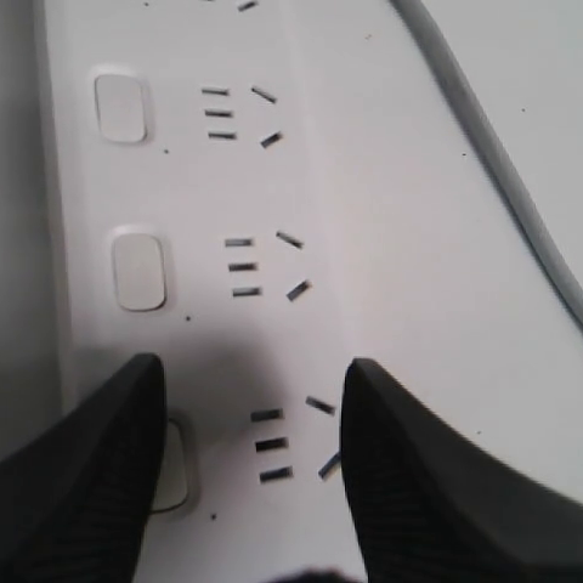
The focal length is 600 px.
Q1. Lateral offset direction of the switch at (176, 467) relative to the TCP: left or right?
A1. The answer is left.

